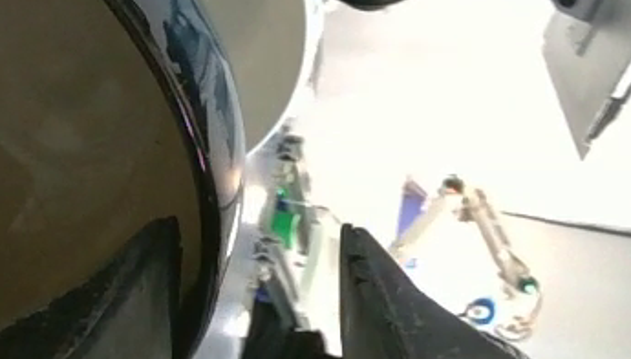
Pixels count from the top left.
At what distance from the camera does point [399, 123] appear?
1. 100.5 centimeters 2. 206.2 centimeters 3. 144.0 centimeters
2.
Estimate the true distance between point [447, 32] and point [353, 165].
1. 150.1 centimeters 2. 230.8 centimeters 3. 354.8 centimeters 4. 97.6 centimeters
4.
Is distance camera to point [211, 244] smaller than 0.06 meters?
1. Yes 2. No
2.
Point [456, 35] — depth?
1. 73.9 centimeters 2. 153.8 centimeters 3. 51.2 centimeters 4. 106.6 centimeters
2.
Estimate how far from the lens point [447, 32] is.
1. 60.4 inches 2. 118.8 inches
1.
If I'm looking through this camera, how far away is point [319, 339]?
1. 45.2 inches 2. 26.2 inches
1.
